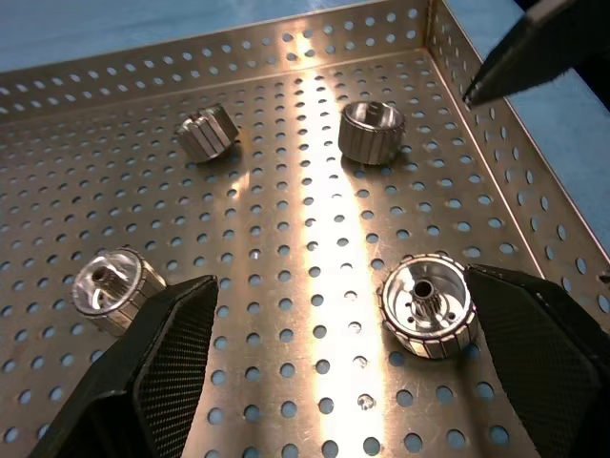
Operator: How far from the camera would you say the shiny ribbed metal roller at x=372, y=129 is?
1: 0.196 m
2: 0.108 m
3: 0.358 m
4: 0.059 m
Robot: 1
Operator: How wide does the shiny ribbed metal roller at x=372, y=129 measure?
1: 0.034 m
2: 0.116 m
3: 0.063 m
4: 0.214 m
Robot: 1
